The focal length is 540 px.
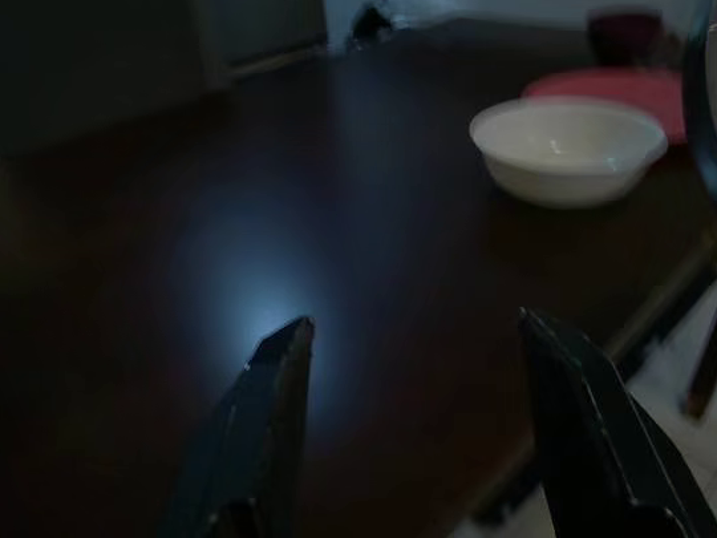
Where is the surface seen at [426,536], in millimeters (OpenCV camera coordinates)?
(29, 113, 228)

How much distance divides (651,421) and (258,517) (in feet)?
0.176

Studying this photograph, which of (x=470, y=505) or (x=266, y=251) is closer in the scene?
(x=470, y=505)

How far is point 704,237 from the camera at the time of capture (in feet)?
1.235

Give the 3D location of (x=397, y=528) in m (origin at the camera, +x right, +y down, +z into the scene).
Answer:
(0.017, 0.111, 0.232)

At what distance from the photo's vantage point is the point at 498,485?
247 millimetres

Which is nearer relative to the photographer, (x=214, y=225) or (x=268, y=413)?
(x=268, y=413)

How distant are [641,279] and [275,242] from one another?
0.858ft

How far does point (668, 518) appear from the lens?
0.204 feet

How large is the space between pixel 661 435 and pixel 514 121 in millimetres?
458

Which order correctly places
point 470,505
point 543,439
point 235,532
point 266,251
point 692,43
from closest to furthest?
point 235,532
point 543,439
point 692,43
point 470,505
point 266,251

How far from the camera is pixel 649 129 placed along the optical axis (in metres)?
0.429

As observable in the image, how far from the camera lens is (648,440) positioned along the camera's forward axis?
0.070 m

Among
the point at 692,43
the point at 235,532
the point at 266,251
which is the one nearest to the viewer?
the point at 235,532

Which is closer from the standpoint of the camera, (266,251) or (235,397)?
(235,397)

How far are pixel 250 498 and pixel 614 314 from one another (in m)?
0.308

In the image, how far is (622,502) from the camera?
0.066 metres

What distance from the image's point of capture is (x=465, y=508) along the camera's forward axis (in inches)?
9.21

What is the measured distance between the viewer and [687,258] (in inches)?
14.22

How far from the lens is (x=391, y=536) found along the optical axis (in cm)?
22.9

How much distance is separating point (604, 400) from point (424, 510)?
18.2 centimetres

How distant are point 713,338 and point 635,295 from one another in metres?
0.694

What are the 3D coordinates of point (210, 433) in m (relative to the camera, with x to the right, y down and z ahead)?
(-0.021, 0.023, 0.077)
